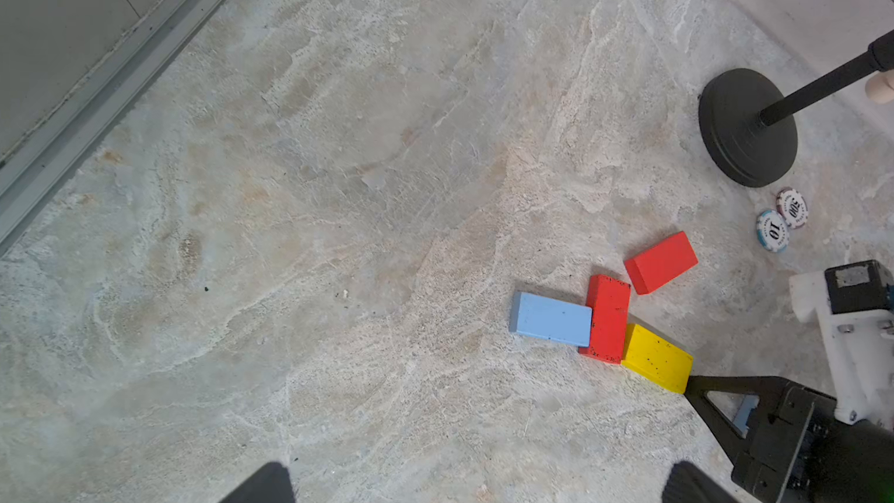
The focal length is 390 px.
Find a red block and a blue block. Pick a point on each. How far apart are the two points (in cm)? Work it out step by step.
Red block: pixel (661, 263), depth ≈ 31.5 cm
Blue block: pixel (548, 319), depth ≈ 28.4 cm
Difference across the image ≈ 10.4 cm
Depth difference = 31.5 - 28.4 = 3.1 cm
Straight-line distance = √(difference across the image² + depth difference²) = √(10.4² + 3.1²) = 10.9 cm
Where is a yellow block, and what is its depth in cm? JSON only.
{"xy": [653, 358], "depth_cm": 30.2}
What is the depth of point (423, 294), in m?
0.272
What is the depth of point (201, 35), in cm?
26.0
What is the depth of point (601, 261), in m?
0.316
